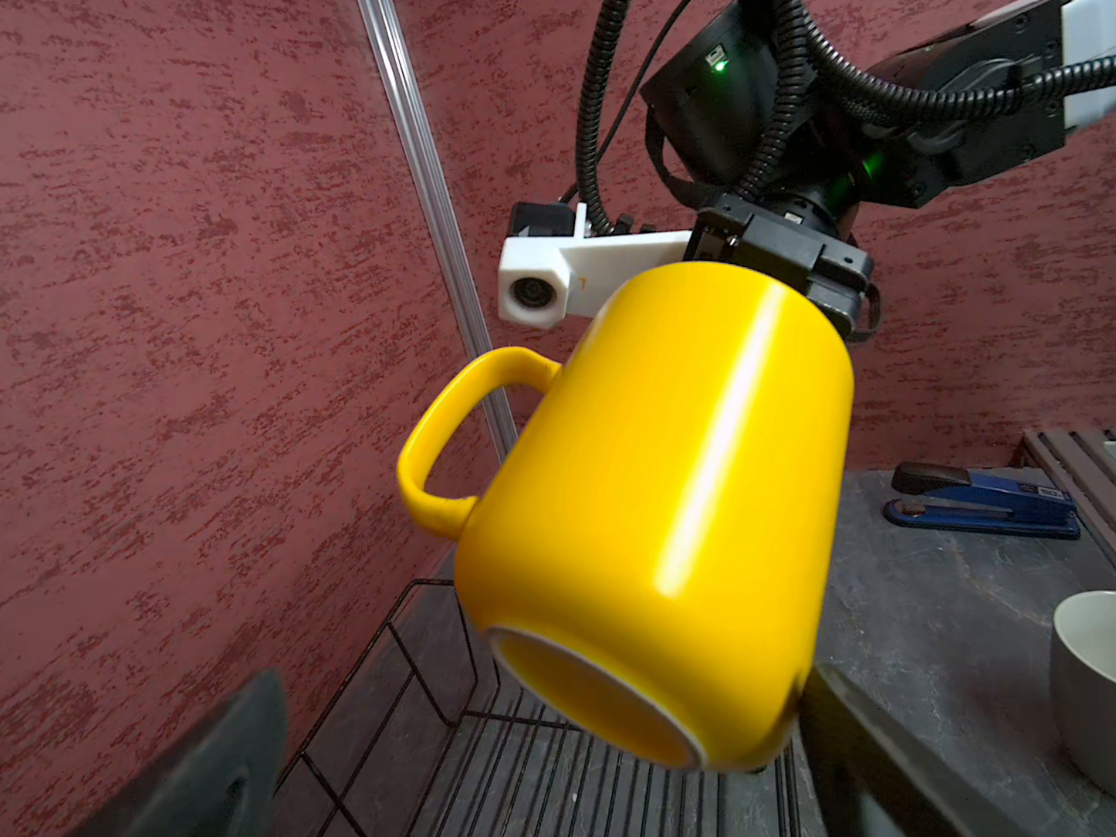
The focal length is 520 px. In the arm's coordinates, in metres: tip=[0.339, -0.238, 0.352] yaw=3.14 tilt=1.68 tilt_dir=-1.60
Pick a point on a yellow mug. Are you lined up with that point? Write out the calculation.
Yellow mug: at (647, 534)
Where the gripper would land if lowered straight down: below the image
Offset right in the image ~ 0.026 m
Offset up in the image ~ 0.008 m
Image right, in the arm's axes = (cos(yaw), sin(yaw)) = (cos(3.14), sin(3.14)) = (-1.000, 0.002)
Image up, in the arm's axes = (-sin(yaw), cos(yaw)) = (-0.002, -1.000)
Move = offset right * image right + offset up * image up = 0.026 * (-1.000, 0.002) + 0.008 * (-0.002, -1.000) = (-0.026, -0.008) m
Goal = tip + move = (0.339, -0.238) + (-0.026, -0.008) = (0.313, -0.246) m
Distance to move = sqrt((-0.026)**2 + (-0.008)**2) = 0.027 m
Lined up (within 0.02 m)? 0.027 >= 0.02, so no
